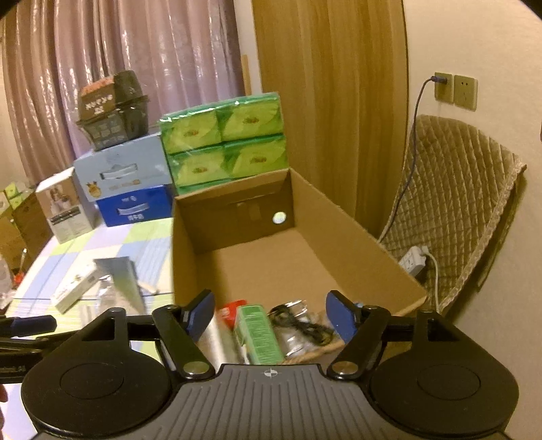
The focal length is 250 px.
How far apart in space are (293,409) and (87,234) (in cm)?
77.0

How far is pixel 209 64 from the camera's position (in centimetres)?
117.8

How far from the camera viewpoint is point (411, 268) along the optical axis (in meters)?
0.638

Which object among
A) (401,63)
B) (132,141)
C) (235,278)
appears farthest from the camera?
(401,63)

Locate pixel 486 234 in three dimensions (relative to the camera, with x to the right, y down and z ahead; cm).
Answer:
(48.4, 0.1, 41.4)

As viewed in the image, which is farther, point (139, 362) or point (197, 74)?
point (197, 74)

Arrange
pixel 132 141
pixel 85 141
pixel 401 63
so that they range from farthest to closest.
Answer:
pixel 85 141, pixel 401 63, pixel 132 141

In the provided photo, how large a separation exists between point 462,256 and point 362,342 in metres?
0.622

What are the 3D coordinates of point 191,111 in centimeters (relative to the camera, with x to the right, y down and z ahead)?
(-16.3, -25.6, 46.6)

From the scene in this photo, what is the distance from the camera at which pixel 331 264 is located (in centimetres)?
38.2

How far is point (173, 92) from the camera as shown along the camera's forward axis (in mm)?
1260

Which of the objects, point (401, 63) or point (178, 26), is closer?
point (401, 63)

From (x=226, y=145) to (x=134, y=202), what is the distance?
0.282 m

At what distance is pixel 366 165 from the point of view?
2.659 feet

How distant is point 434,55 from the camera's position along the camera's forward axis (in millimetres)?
482

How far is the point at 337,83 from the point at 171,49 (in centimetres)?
109.1

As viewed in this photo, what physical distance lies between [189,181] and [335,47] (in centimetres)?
56.3

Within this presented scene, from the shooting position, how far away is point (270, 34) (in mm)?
534

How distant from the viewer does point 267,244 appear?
1.561 feet

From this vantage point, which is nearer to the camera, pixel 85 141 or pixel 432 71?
pixel 432 71

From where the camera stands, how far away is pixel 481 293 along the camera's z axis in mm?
512

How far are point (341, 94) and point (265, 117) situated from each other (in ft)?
1.136

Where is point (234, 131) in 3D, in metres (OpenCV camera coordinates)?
(-0.073, -0.210, 0.488)
